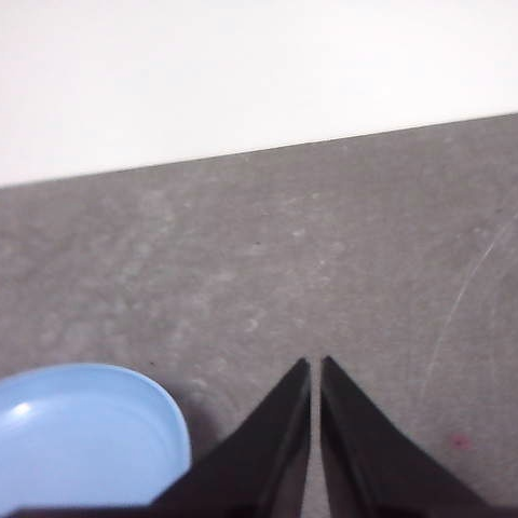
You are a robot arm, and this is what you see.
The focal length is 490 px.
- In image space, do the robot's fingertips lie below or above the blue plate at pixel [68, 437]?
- above
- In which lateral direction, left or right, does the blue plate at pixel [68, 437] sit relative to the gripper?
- left
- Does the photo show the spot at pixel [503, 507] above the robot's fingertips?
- no
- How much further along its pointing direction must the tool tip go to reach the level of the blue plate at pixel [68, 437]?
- 12.8 centimetres
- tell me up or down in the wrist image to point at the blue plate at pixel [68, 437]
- down
